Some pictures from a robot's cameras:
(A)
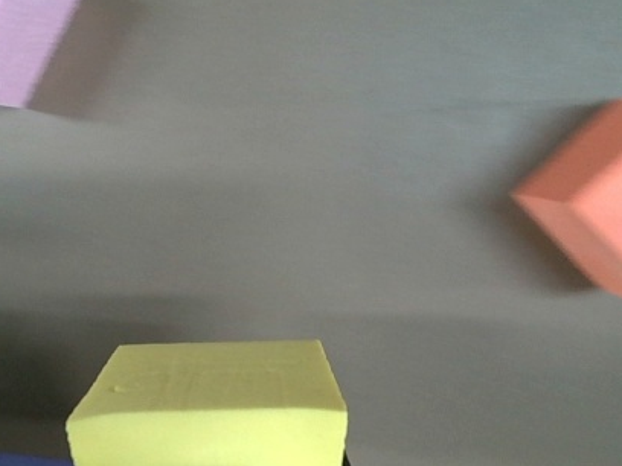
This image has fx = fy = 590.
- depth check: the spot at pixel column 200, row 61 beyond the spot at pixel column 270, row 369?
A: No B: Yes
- B
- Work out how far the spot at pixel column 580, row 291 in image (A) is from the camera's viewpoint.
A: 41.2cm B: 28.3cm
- B
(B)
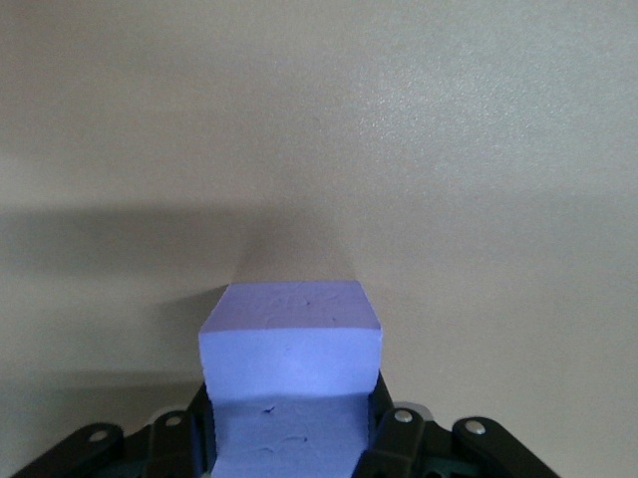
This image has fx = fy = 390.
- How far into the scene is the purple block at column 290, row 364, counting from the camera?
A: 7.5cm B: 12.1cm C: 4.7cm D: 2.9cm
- B
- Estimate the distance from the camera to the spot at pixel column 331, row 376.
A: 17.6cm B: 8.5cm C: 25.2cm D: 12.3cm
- D
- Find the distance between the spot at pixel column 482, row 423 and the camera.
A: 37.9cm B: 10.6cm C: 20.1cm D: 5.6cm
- B
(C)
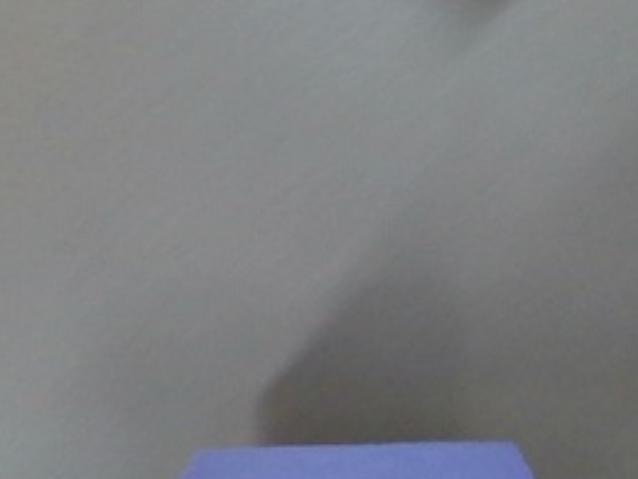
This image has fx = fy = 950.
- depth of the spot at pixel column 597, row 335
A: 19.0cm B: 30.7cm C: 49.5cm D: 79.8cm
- A
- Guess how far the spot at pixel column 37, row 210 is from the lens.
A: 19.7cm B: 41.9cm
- A
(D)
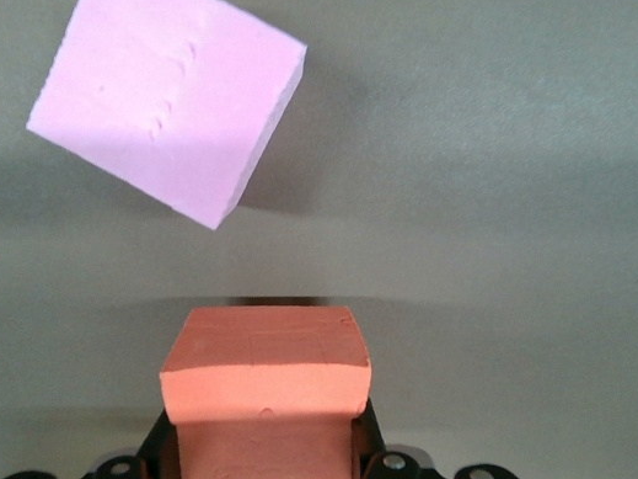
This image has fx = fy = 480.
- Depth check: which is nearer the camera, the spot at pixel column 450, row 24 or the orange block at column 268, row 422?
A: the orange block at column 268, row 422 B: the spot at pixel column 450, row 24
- A
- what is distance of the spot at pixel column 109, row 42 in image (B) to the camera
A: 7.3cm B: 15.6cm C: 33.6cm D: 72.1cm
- B
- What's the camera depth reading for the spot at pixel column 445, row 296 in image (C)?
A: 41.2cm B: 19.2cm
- B
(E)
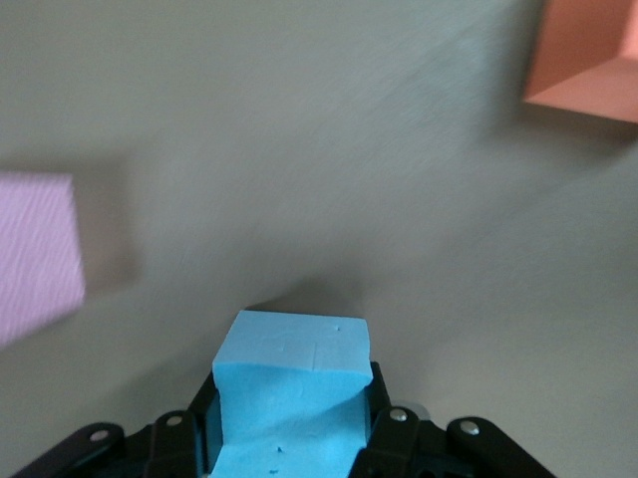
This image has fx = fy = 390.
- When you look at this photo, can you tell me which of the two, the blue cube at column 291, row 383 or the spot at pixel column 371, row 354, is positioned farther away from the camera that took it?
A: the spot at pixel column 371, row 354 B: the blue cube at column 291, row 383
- A
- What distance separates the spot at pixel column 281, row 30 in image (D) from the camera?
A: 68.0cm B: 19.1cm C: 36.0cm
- B
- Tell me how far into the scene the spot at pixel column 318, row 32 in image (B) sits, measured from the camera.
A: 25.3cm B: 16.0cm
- B
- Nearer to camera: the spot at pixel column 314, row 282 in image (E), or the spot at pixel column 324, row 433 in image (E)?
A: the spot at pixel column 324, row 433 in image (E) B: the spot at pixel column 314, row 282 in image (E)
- A
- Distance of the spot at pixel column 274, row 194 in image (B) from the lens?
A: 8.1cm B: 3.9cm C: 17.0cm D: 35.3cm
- C
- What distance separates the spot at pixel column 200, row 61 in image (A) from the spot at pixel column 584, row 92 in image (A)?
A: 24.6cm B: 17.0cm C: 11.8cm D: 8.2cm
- B
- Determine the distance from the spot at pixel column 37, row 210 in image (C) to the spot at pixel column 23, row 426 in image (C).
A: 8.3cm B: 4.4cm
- B
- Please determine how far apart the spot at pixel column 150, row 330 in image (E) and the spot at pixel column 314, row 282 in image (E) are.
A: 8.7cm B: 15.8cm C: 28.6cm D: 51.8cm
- A
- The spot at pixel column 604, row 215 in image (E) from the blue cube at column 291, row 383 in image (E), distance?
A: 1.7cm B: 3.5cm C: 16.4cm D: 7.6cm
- C
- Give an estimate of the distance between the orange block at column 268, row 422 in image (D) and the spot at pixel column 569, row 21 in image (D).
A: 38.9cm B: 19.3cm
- B
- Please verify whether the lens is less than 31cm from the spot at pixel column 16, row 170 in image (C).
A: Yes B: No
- A
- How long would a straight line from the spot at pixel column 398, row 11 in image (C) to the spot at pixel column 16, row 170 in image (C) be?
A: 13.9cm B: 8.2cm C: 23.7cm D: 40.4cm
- B
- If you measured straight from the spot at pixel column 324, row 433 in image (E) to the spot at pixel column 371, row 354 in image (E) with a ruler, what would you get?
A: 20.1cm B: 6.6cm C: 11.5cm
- B
